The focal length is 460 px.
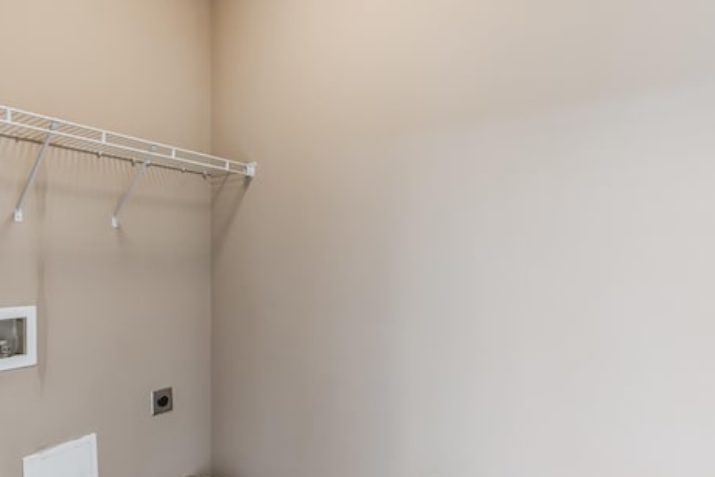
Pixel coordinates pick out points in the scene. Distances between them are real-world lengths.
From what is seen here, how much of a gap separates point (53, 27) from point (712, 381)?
234cm

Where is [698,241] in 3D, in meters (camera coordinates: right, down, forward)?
(0.86, 0.01, 1.31)

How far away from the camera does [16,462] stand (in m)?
1.43

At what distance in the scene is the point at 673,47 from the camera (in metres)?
1.37

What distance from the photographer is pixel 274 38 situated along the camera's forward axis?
6.79 ft

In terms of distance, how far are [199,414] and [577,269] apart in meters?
1.73

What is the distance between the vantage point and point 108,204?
1.79 meters

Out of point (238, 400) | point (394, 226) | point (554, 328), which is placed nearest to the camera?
point (554, 328)

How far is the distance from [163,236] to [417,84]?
1227 millimetres

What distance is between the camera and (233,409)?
210 cm

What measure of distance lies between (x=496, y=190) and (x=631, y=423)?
770 millimetres

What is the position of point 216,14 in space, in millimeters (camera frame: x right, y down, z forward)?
(-693, -1082, 2265)

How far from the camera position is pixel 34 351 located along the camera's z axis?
1.52 metres

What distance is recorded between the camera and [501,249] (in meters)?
1.56

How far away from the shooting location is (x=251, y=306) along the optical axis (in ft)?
6.78

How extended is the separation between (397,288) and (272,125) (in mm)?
913

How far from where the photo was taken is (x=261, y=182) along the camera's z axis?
2.07 metres

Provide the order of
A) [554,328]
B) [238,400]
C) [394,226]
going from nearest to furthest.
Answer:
[554,328]
[394,226]
[238,400]

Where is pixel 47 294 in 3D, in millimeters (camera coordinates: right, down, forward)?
(-1137, 204, 1566)

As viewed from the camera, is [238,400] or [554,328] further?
[238,400]

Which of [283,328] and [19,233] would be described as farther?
[283,328]

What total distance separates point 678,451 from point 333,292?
1.14 meters
